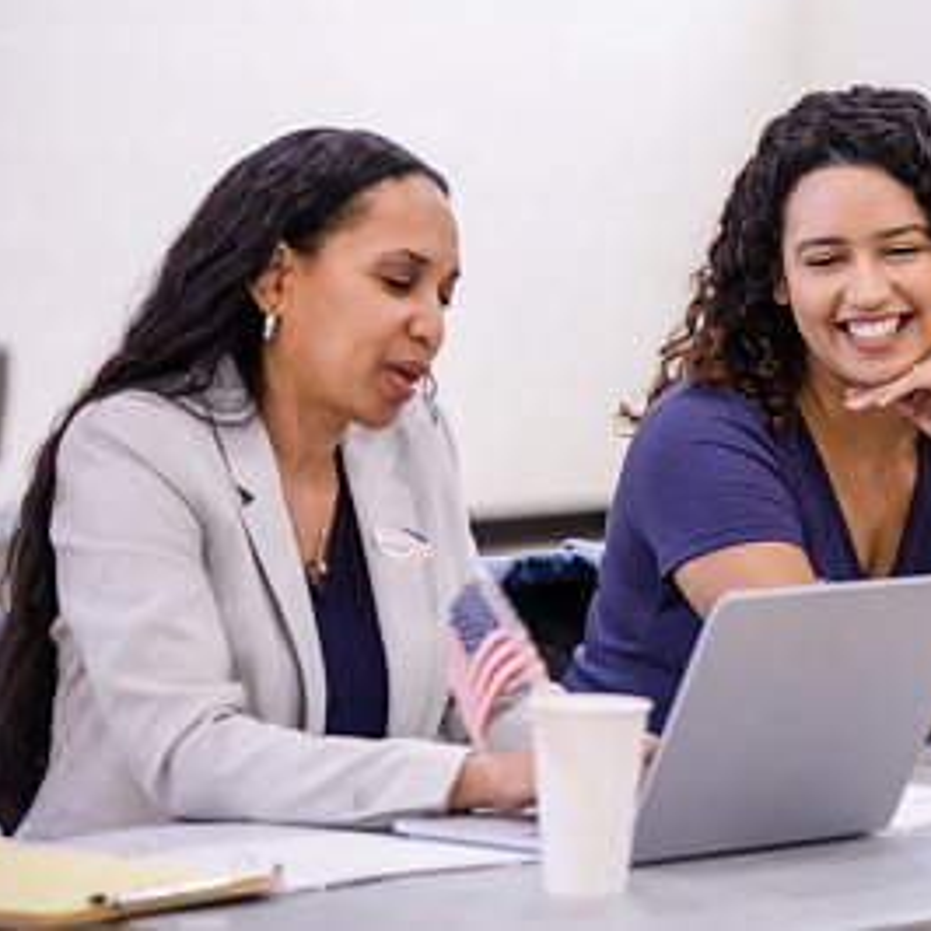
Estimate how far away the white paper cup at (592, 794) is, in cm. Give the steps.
Edges: (591, 694), (591, 899)
True size ≈ 12.9 cm
Apparent size = 899 - 694 = 205 px
Focal length ≈ 5290 px
Depth = focal length * true size / apparent size = 5290 * 12.9 / 205 = 332.9 cm
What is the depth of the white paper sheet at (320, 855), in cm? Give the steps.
Edges: (75, 837), (515, 864)
True size ≈ 30.2 cm
Apparent size = sqrt((515 - 75)^2 + (864 - 837)^2) = 441 px
Depth = focal length * true size / apparent size = 5290 * 30.2 / 441 = 362.3 cm
